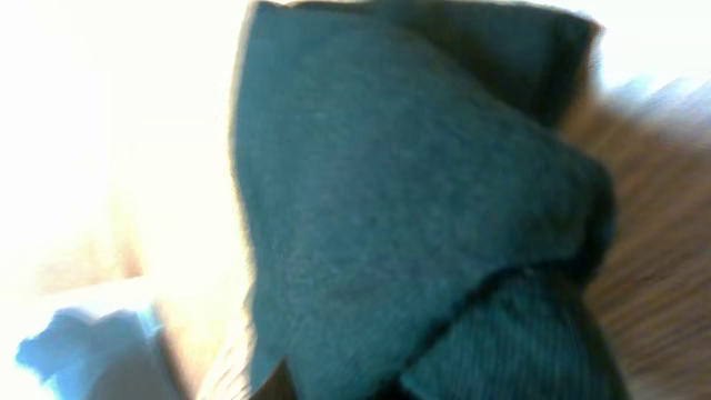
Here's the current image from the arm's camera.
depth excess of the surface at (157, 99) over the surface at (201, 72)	56mm
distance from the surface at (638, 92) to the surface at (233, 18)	166mm
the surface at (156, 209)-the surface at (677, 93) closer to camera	the surface at (677, 93)
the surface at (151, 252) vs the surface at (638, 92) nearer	the surface at (638, 92)
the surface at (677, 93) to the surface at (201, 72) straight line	209mm
